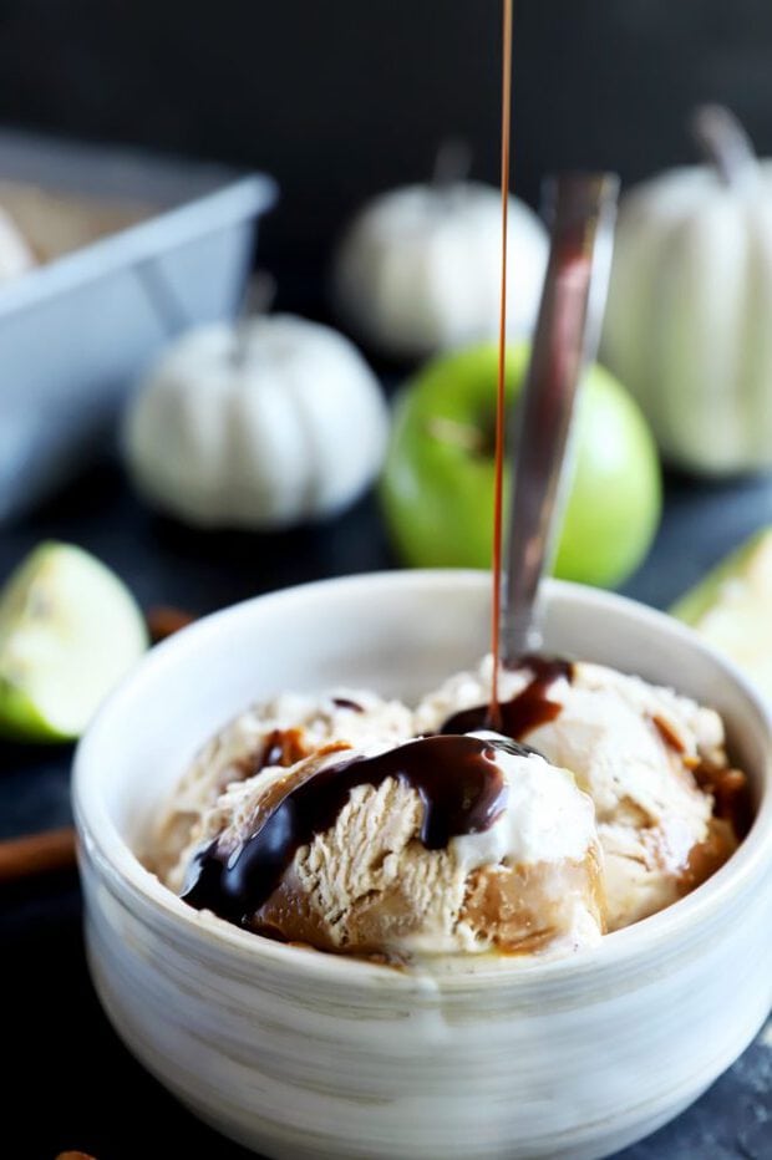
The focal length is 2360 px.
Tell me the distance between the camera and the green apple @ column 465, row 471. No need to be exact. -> 24 inches
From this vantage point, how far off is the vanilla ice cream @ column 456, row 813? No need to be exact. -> 15 inches
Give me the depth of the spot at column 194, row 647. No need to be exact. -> 19 inches
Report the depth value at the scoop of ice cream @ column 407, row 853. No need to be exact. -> 15 inches
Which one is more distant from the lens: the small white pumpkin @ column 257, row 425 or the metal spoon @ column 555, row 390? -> the small white pumpkin
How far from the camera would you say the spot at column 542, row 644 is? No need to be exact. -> 20 inches
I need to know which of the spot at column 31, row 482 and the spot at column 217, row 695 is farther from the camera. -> the spot at column 31, row 482
